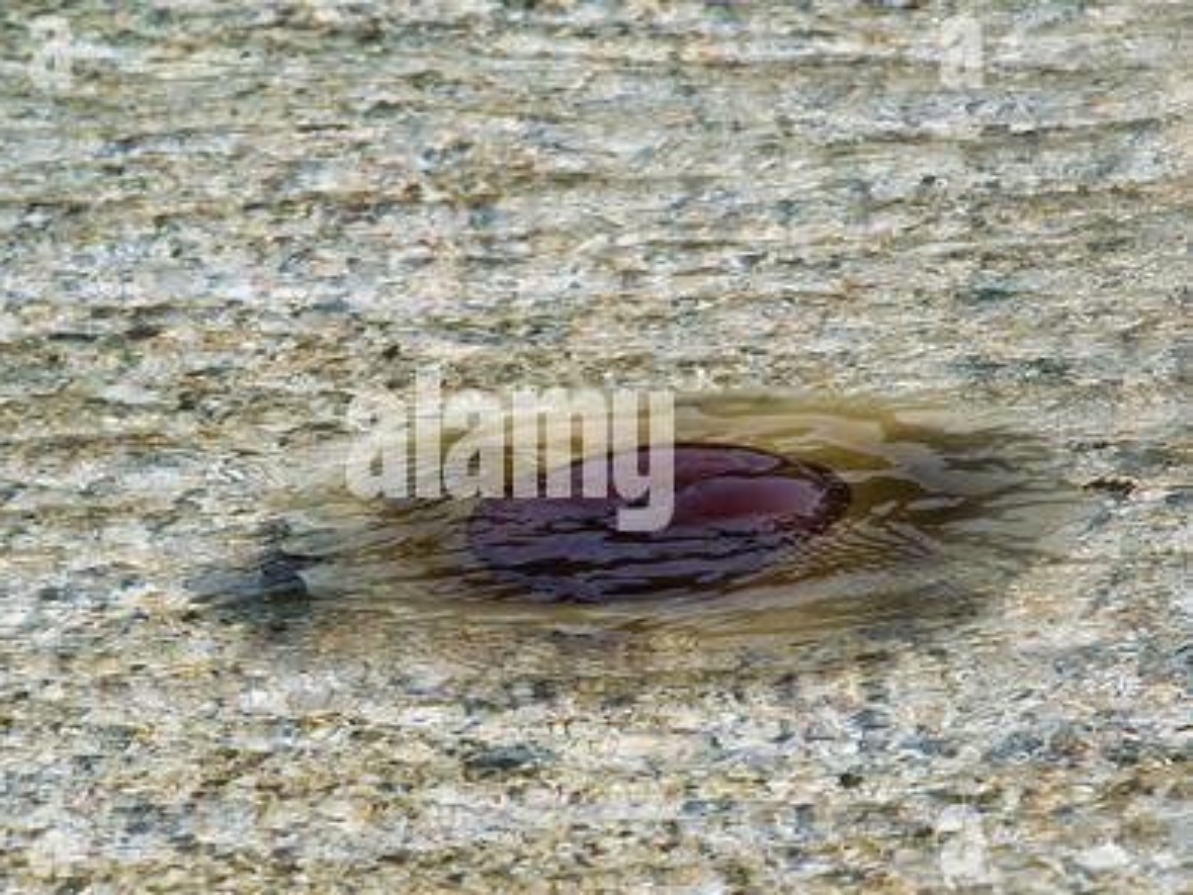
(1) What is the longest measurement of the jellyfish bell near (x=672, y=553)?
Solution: Approximately 19.0 cm
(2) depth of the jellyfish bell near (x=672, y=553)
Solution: Approximately 197.2 cm
